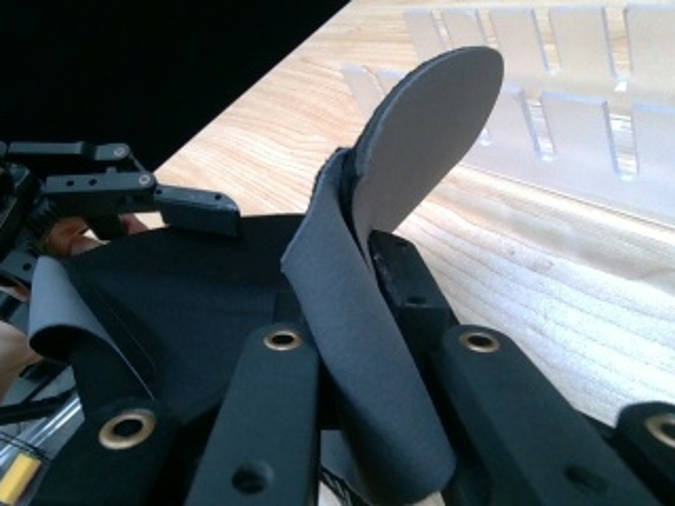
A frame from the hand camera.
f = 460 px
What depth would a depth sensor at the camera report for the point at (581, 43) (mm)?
249 millimeters.
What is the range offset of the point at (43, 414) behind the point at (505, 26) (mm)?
942 millimeters.
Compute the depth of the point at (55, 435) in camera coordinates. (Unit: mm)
1200 millimeters.
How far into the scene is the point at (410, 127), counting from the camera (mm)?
109 millimeters.
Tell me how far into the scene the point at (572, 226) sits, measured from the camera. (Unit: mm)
236 millimeters.
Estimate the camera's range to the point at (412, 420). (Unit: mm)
67 millimeters.
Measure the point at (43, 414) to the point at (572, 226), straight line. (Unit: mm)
1430 millimeters.
